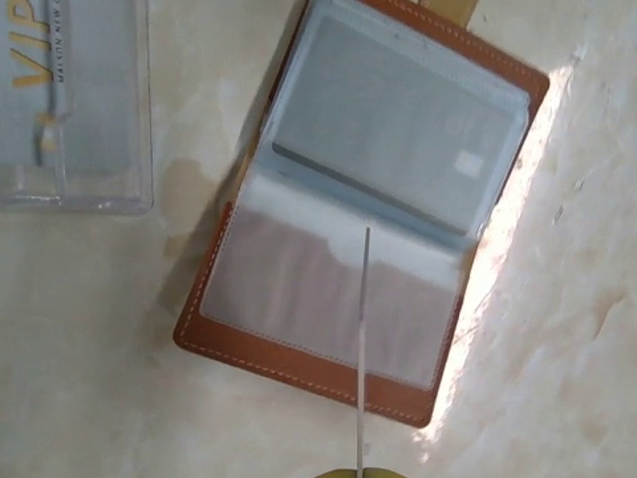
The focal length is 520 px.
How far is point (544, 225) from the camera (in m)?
0.235
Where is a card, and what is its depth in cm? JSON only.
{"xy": [32, 72], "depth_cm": 16.3}
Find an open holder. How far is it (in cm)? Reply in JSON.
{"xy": [384, 144], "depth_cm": 20.1}
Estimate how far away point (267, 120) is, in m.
0.195
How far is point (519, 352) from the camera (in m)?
0.243
